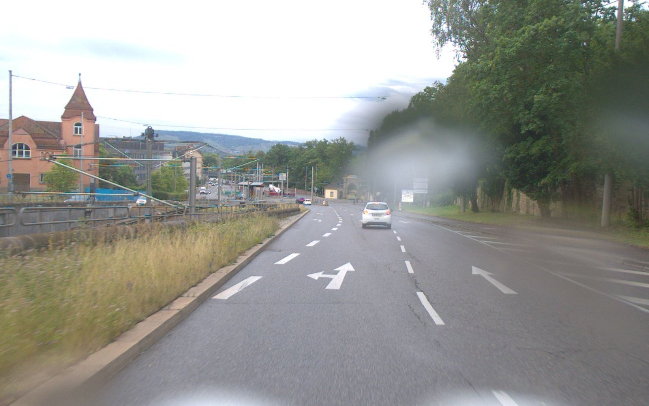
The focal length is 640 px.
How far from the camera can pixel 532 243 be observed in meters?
24.2

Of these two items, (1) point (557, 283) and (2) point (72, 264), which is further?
(1) point (557, 283)

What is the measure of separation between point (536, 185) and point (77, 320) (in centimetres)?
3362

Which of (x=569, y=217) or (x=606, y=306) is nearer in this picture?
(x=606, y=306)

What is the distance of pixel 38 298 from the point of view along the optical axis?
6.77m

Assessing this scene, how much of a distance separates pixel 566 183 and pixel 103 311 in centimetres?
3421

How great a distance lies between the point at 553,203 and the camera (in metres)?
36.5

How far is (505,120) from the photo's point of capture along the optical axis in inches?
1446

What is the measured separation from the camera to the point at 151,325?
24.1 feet

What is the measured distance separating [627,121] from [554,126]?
465 inches

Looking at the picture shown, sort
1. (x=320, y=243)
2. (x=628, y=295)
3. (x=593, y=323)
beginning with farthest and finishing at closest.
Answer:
1. (x=320, y=243)
2. (x=628, y=295)
3. (x=593, y=323)

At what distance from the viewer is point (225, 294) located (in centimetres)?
1073

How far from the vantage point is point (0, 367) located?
4.91 metres

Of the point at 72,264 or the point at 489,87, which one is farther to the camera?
the point at 489,87

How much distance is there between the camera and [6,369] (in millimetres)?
4898

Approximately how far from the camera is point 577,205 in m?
33.9

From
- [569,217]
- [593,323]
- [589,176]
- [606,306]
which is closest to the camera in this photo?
[593,323]

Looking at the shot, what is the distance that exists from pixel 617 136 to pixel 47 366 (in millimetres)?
21418

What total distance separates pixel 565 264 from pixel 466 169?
37105mm

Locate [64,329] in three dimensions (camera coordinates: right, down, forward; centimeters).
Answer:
(-246, 114, 617)

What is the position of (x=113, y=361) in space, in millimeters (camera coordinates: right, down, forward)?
(-1830, 1316, 5649)

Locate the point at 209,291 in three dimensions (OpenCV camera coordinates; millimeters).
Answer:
(-1856, 1364, 10455)

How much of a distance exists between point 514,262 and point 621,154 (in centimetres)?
778
